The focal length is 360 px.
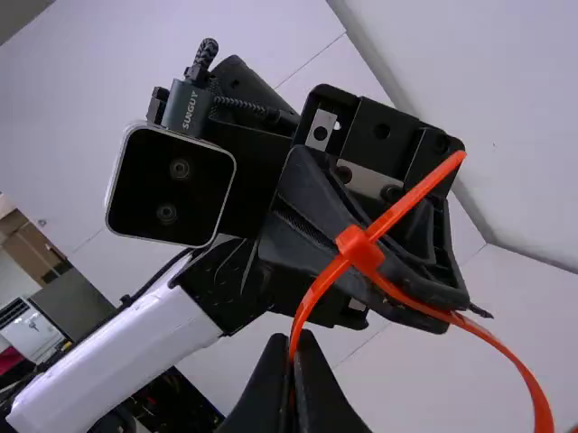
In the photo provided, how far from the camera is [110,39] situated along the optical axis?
0.70 metres

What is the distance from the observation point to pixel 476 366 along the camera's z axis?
623mm

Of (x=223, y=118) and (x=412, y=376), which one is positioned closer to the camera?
(x=223, y=118)

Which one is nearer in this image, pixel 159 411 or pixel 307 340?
pixel 307 340

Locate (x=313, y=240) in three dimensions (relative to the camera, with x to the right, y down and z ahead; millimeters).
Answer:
(7, 6, 110)

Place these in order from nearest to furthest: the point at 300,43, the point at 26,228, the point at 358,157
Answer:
1. the point at 358,157
2. the point at 300,43
3. the point at 26,228

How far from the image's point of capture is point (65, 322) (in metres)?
1.47

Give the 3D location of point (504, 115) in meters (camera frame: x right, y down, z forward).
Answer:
(0.344, -0.170, 0.564)

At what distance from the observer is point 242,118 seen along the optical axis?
203 millimetres

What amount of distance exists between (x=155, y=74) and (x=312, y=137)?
689mm

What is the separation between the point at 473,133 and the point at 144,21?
67.9 cm

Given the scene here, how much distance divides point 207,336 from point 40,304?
151.3cm

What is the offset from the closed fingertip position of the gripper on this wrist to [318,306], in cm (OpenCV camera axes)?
(1.2, 0.5, 7.1)

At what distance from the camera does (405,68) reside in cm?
70.3

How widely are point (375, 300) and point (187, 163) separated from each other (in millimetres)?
87

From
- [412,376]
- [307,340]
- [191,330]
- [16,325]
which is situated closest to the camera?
[307,340]

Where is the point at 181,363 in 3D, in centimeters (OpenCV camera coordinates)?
(-25.7, 33.8, 83.0)

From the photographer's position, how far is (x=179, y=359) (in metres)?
0.25

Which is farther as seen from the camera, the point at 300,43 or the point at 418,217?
the point at 300,43

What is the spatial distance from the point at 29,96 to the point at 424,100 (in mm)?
799

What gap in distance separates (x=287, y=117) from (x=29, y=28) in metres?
0.76

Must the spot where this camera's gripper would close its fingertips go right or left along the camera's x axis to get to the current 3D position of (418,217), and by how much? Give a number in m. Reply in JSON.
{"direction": "right", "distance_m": 0.045}

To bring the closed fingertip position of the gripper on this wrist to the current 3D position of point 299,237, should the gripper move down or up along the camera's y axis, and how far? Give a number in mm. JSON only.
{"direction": "up", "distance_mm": 29}

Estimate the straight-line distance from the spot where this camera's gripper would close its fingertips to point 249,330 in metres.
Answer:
0.78

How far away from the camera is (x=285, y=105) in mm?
220

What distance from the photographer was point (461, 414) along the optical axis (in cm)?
57.0

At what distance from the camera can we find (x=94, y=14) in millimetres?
689
